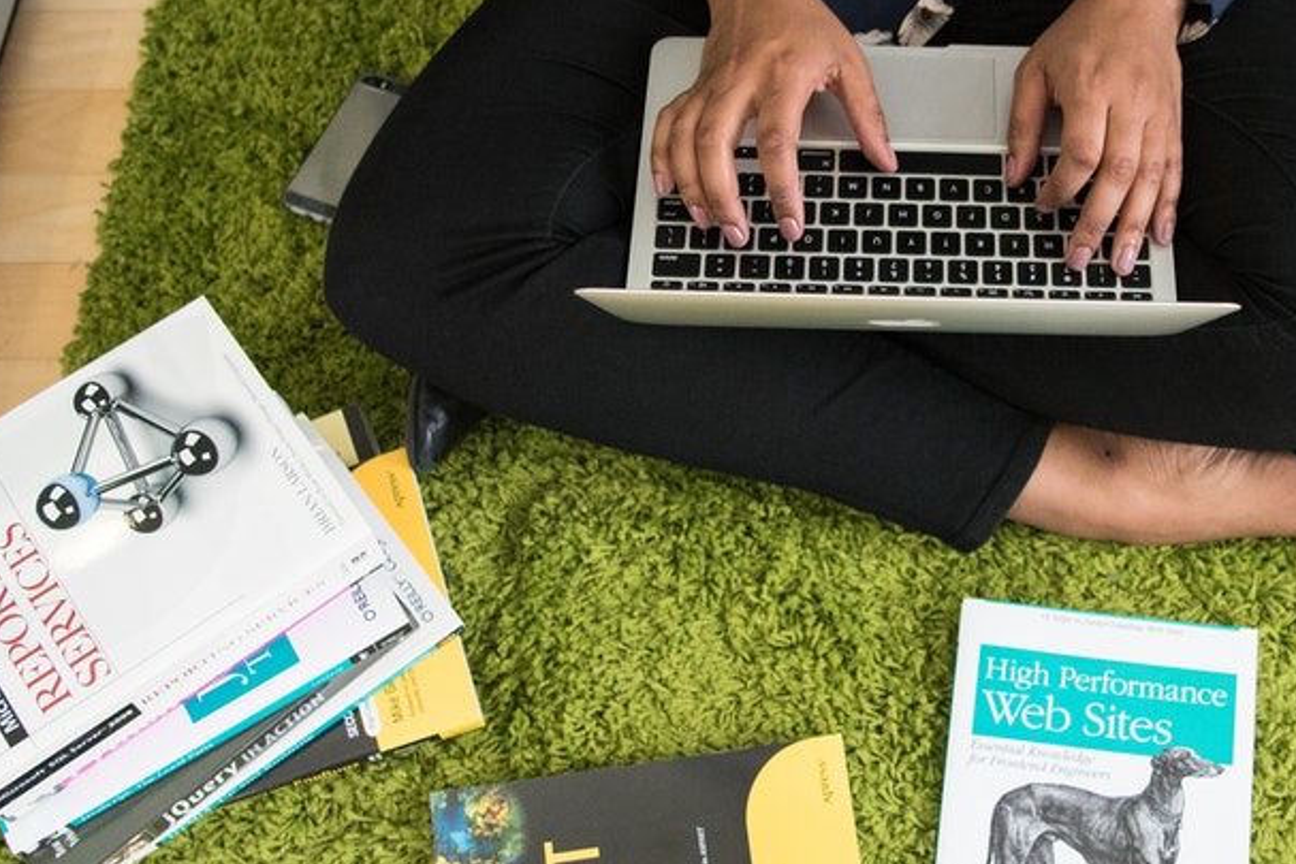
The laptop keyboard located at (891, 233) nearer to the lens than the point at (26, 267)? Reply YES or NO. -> YES.
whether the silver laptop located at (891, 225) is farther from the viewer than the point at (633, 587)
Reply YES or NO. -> NO.
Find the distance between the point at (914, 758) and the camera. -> It's about 1.190 metres away.
